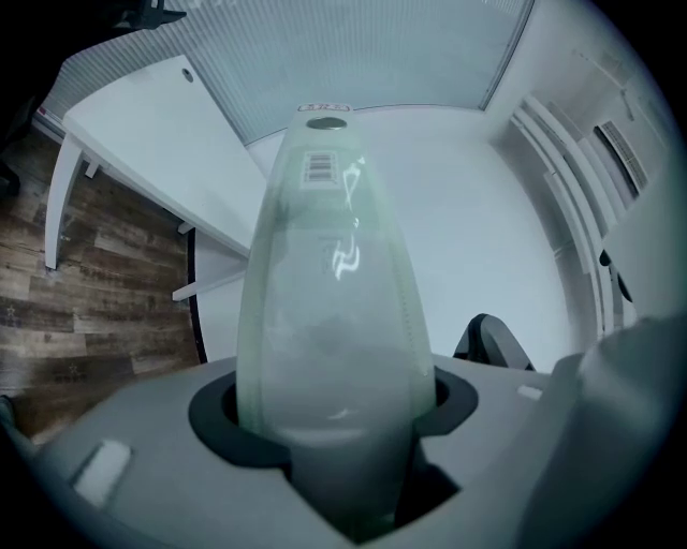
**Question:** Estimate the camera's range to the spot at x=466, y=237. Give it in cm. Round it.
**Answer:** About 73 cm

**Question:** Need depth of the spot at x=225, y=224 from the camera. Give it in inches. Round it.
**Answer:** About 16 in

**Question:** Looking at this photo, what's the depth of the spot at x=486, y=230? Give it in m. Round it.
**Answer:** About 0.73 m

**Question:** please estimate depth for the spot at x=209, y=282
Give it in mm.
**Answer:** About 749 mm

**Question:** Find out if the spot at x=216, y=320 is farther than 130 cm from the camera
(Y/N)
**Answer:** N

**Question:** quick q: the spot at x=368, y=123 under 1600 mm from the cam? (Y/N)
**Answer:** Y

